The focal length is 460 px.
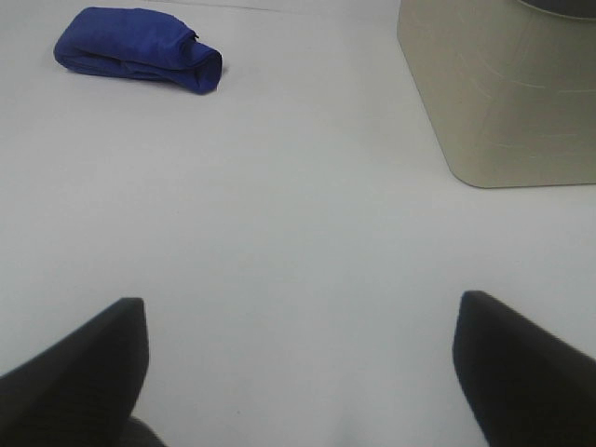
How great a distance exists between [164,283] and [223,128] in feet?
0.616

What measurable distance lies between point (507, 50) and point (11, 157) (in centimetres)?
45.1

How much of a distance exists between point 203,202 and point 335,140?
15.4cm

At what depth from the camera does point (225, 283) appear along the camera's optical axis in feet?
1.279

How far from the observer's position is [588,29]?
289 millimetres

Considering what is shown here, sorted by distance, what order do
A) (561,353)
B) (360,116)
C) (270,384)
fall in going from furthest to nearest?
(360,116)
(270,384)
(561,353)

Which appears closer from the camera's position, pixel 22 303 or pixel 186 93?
pixel 22 303

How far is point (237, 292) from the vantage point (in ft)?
1.262

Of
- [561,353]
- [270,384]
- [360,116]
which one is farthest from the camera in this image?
[360,116]

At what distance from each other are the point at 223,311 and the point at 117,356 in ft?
0.918

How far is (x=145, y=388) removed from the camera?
337mm

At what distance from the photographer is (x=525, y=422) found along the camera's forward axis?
0.090m

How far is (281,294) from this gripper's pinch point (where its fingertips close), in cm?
26.7

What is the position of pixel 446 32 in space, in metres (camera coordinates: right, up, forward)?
(0.130, 0.154, 0.412)

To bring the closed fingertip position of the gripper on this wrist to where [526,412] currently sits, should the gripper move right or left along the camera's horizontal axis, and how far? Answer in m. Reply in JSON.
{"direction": "right", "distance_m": 0.043}

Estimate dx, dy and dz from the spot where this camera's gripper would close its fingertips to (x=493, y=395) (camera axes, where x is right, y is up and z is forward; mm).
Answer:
(42, -9, -19)

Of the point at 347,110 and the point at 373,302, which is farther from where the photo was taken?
the point at 347,110

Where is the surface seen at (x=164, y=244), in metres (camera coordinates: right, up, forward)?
(-0.118, -0.033, 0.410)

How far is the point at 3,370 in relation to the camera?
341 mm

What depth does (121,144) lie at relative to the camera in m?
0.480

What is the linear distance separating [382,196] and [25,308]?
0.317 m

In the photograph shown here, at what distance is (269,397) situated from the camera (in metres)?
0.336

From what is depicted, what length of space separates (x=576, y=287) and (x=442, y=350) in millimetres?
128

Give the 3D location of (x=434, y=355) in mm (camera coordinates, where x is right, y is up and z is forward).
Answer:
(103, -111, 353)

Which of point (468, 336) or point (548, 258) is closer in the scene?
point (468, 336)

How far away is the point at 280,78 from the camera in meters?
0.551

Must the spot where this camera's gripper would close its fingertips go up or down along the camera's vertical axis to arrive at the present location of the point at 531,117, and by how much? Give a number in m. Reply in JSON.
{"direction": "up", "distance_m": 0.098}
